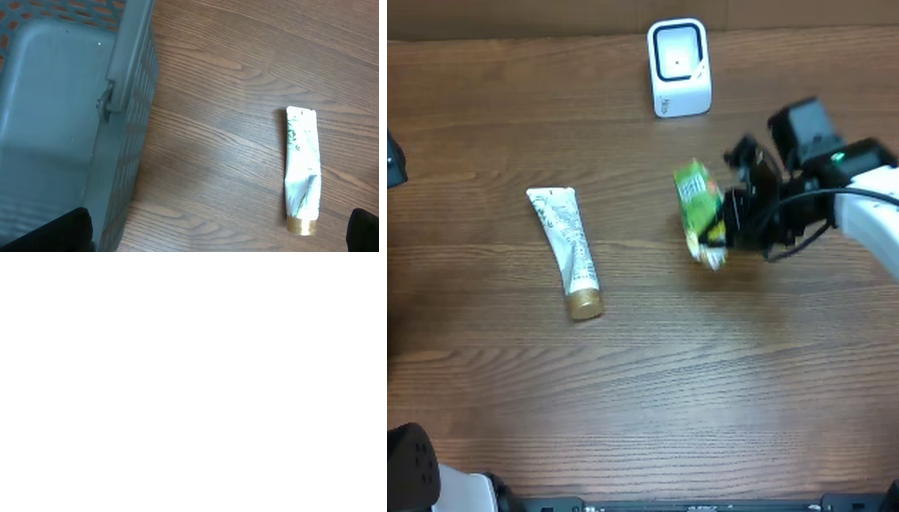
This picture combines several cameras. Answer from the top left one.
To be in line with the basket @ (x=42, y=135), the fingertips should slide 28.5 centimeters to the left.
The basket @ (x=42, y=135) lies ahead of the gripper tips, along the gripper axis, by 28.7 centimeters.
